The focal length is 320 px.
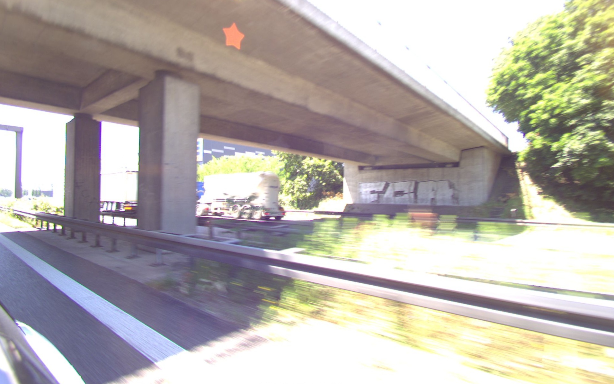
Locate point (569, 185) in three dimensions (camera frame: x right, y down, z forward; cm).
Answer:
(2036, -52, 2522)

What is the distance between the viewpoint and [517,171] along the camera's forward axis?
28.3m

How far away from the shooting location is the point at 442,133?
21.1 metres

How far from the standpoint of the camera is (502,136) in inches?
1122

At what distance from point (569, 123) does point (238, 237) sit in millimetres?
23767

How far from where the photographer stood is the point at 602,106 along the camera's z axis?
20.3 m

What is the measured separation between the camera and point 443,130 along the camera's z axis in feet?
66.5

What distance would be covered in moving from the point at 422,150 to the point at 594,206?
13040mm

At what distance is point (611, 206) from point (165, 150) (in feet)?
95.0

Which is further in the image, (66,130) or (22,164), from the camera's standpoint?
(22,164)

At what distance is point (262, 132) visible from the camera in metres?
20.8

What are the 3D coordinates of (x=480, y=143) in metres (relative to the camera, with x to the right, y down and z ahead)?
(13.31, -3.61, 24.74)

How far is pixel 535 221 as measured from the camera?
71.7 feet

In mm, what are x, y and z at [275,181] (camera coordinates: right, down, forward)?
(-2271, -730, 23222)

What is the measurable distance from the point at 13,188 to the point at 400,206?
32112mm

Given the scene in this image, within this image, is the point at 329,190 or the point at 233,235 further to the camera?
the point at 329,190

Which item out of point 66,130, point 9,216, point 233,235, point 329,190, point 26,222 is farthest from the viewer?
point 329,190

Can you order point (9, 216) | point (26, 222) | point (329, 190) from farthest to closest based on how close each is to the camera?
1. point (329, 190)
2. point (9, 216)
3. point (26, 222)

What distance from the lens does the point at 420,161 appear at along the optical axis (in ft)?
96.0

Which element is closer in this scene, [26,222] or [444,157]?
[26,222]

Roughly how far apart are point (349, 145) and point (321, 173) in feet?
37.4

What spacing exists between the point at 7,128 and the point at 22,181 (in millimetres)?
4198

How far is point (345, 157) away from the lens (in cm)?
2830
